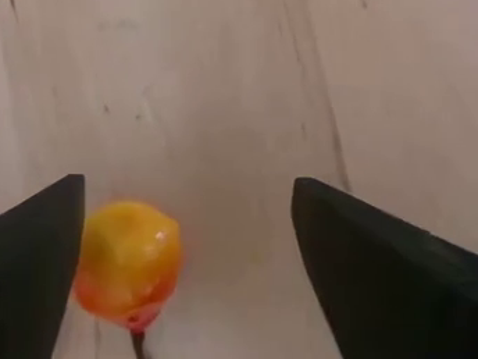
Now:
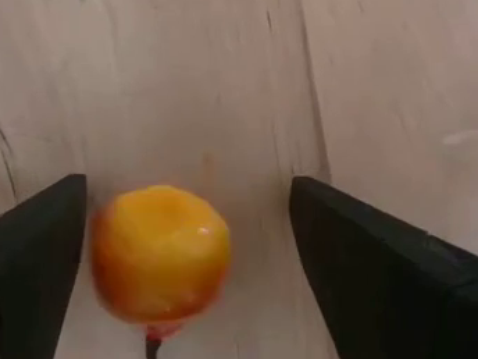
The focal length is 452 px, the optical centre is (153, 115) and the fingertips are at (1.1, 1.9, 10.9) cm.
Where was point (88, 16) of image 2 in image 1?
[143, 131]
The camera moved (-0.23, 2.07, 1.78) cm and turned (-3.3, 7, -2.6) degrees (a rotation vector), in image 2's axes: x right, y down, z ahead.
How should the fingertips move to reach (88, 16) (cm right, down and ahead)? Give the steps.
In image 1: (143, 131)
Lens distortion: small
Without the rotation = (143, 131) rotated by (3.3, -7, 2.6) degrees = (87, 103)
Disparity in y = 103 − 16 = 87 px
Pixels from centre = 103 − 115 = -12 px
Depth = (focal length × move down − pixels from centre × move ahead) ÷ disparity = (452 × 2.07 − (-12) × 1.78) ÷ 87 = (935.64 − (-21.36)) ÷ 87 = 957 ÷ 87 = 11.0 cm
Right of the camera = (x − centre x) × depth ÷ focal length = (88 − 153) × 11.0 ÷ 452 = -1.6 cm
Down from the camera = (y − centre y) × depth ÷ focal length = (16 − 115) × 11.0 ÷ 452 = -2.4 cm
Offset = (right, down, depth) − fingertips = (-1.6, -2.4, 11.0) − (1.1, 1.9, 10.9) = (-2.7, -4.3, 0.1) cm
Would closing now pinch that exact spot? no
